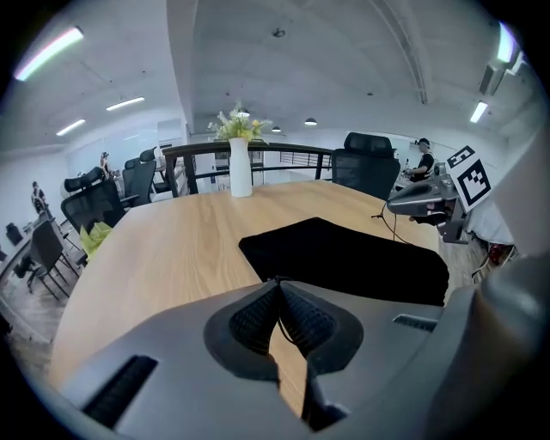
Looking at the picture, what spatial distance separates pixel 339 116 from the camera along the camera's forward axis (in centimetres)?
406.5

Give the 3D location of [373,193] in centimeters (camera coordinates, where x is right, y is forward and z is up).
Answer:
(71.0, 80.6, 18.0)

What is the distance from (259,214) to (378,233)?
0.360 meters

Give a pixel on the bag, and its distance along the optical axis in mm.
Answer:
(345, 257), 236 mm

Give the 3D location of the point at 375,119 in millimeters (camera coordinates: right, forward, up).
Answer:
(3573, 3254, 3523)

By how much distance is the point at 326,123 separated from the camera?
457.9 cm

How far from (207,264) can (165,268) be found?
0.286 feet

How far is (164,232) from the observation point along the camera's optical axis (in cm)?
29.4

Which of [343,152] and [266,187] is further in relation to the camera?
[343,152]

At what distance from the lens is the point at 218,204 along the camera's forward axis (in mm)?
456

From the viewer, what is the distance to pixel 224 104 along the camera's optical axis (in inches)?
144.14

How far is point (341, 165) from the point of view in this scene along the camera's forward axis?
0.884 metres

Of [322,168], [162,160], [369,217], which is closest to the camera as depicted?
[369,217]

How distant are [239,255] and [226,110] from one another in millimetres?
6048

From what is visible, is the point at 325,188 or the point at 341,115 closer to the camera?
the point at 325,188

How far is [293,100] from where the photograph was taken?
3939mm

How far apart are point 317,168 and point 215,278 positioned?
1635 mm

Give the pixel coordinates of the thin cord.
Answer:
[279,316]

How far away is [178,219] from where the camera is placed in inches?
13.99
